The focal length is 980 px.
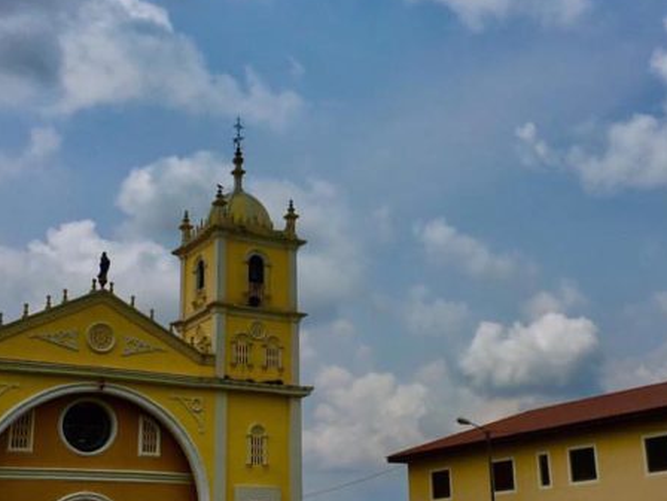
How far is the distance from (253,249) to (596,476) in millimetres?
13385

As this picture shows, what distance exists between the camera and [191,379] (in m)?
30.0

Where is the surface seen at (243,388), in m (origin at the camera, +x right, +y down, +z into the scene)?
(-2.84, 4.36, 30.96)

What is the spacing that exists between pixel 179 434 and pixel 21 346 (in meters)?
5.30

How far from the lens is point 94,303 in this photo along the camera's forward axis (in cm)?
2932

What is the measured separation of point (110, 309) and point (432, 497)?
12.9 m

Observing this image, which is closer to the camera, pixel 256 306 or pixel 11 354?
pixel 11 354

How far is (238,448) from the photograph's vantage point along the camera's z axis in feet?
99.8

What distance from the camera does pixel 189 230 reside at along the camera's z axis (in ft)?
115

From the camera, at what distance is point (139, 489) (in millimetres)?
29018

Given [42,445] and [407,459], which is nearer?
[42,445]

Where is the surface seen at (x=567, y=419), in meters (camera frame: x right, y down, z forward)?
(7.14, 5.15, 29.35)

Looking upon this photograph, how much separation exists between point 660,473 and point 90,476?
52.5 ft

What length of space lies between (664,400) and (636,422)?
996 mm

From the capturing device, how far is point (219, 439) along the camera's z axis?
30.0m

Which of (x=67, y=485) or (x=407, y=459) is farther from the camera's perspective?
(x=407, y=459)

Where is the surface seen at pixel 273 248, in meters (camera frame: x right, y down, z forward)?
(-2.06, -0.07, 33.74)

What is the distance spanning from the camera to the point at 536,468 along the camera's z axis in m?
29.6

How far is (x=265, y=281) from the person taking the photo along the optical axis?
33.2 meters

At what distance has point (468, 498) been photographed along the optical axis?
105ft

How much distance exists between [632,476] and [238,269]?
14.2 meters
